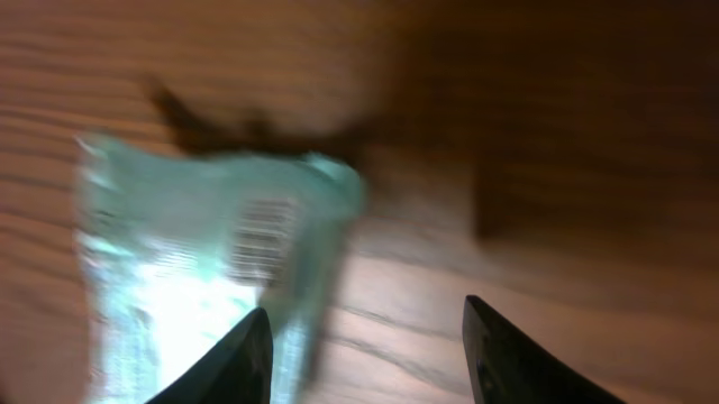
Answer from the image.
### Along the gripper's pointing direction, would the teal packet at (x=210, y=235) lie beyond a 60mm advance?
Nope.

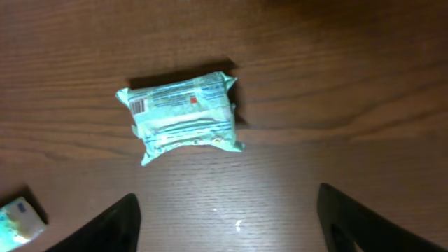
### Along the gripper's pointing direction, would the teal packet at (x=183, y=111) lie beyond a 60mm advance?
Yep.

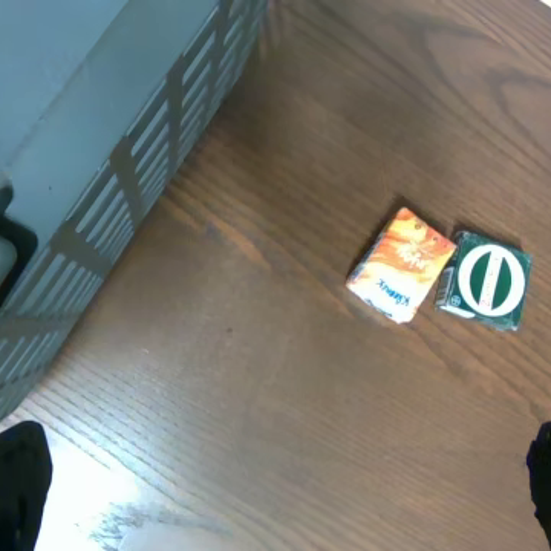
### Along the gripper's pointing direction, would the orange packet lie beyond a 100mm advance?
Yep.

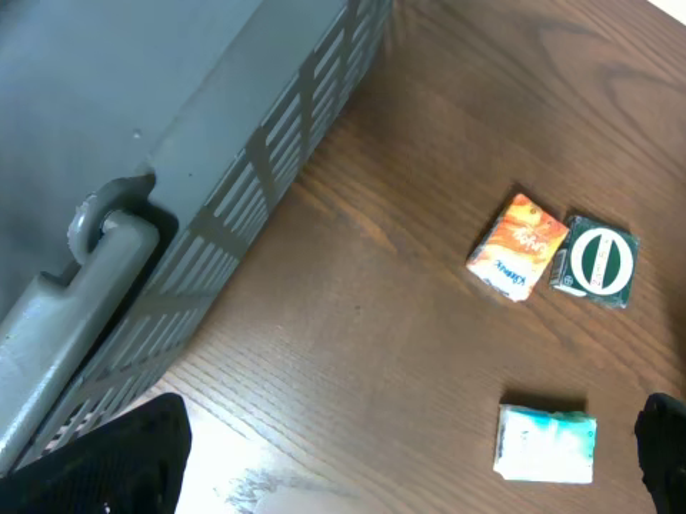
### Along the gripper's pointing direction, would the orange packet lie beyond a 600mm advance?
Nope.

